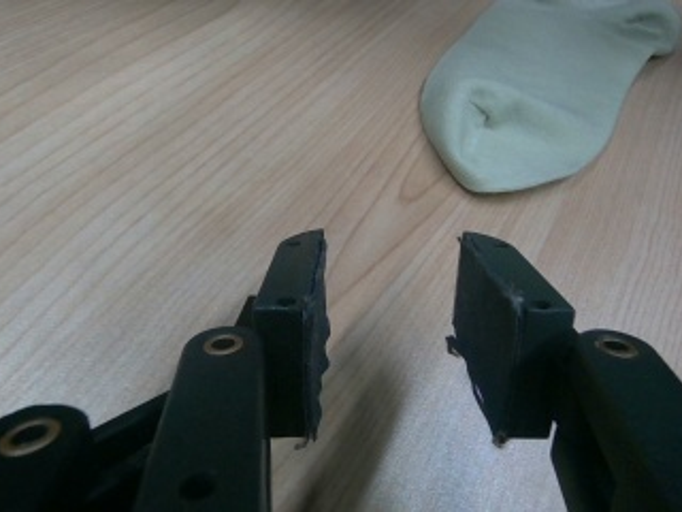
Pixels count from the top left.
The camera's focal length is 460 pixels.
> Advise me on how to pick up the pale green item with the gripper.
Pinch a fold of the soft fabric near its middle and lift it straight up.
> As seen in the photo, which lies farther from the camera: point (107, 88) or point (269, 363)?
point (107, 88)
> What's the camera's distance to the sock @ (538, 97), in inches? Digits only.
7.3
> How far is it from the sock @ (538, 97) over to point (374, 423), in inches? Digits only.
5.8
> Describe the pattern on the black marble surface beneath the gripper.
The surface isn't black marble; it is light brown with a wood-grain pattern.
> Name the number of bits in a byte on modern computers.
Eight bits
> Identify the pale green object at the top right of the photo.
It is a sock.
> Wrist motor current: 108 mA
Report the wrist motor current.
108 mA
